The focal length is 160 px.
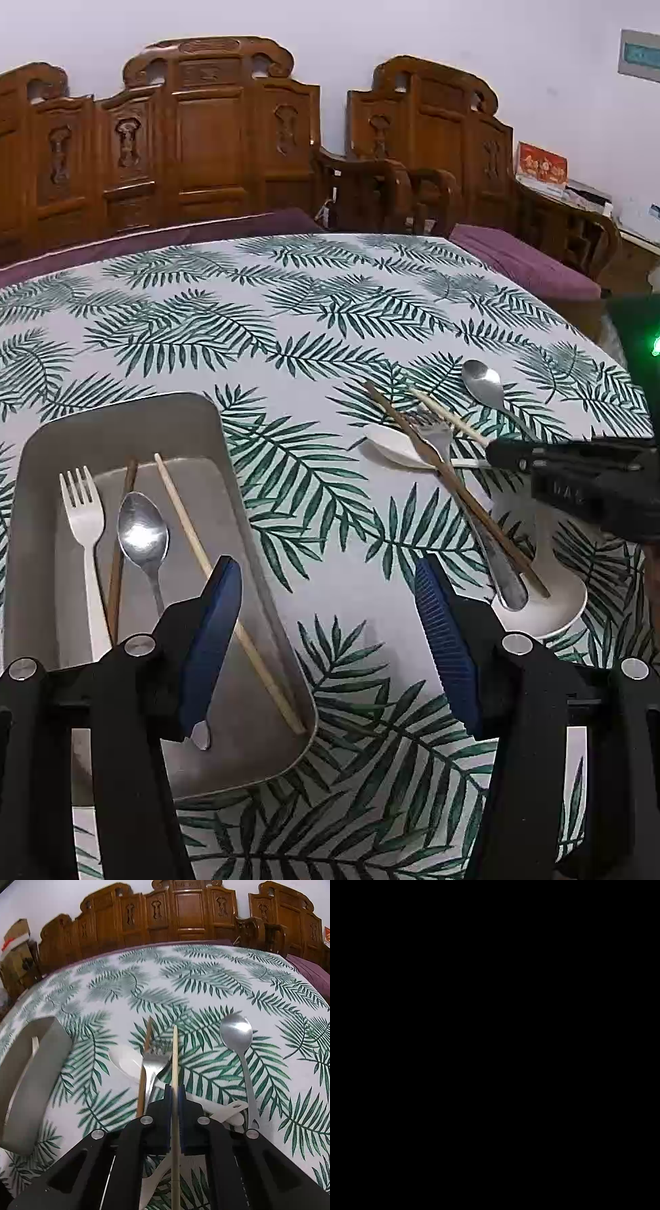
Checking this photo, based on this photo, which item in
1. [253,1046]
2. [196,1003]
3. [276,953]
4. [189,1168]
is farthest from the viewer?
[276,953]

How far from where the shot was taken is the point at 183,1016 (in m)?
0.222

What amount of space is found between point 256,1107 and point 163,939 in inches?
48.71

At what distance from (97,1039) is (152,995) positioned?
125 mm

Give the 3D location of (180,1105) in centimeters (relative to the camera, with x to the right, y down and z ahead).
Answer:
(0.9, 3.9, 9.5)

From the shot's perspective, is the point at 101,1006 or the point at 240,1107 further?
the point at 101,1006

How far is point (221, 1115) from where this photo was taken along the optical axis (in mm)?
123

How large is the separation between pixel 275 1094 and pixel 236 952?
0.478 metres

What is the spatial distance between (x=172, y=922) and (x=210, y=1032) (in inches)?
45.39

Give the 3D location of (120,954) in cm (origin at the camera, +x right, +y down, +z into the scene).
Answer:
(-18.8, -37.3, 54.8)

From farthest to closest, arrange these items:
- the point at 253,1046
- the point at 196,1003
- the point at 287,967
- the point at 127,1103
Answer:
the point at 287,967, the point at 196,1003, the point at 253,1046, the point at 127,1103

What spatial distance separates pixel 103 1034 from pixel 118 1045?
40 mm

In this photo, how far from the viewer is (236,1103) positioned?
13.0cm

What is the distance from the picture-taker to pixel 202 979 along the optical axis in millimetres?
294

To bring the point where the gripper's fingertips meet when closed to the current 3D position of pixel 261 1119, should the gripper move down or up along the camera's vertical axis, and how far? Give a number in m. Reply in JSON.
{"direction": "down", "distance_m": 0.029}

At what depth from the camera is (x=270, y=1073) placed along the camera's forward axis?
0.143 meters

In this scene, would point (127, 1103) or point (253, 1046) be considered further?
point (253, 1046)

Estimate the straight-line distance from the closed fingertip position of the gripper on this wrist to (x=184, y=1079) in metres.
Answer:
0.033

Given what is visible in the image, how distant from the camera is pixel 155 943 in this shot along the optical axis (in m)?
1.009

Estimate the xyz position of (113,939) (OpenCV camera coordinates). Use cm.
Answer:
(-45.2, -90.0, 105.7)

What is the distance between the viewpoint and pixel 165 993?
10.69 inches

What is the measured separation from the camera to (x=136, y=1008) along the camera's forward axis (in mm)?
253

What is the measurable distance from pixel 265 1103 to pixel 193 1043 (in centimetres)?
10.9

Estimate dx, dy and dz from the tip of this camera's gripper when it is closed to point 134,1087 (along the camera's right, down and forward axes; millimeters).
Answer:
(-42, 3, 33)

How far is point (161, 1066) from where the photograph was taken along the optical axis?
16.0 cm

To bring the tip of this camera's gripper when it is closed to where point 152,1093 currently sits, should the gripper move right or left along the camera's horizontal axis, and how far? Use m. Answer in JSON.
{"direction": "left", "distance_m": 0.022}

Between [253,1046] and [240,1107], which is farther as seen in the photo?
[253,1046]
